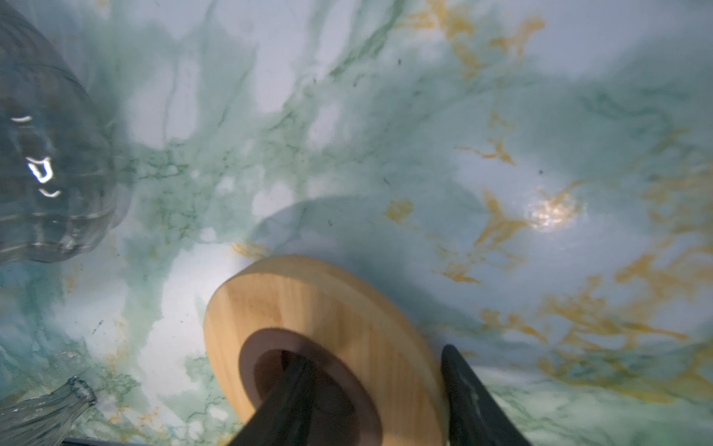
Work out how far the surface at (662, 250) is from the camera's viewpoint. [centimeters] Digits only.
6.8

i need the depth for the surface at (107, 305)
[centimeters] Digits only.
16.6

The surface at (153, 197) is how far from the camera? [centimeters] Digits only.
11.9

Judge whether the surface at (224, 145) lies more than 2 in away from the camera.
Yes.

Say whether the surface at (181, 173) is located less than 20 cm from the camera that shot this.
Yes.

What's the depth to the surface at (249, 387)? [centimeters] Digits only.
9.5

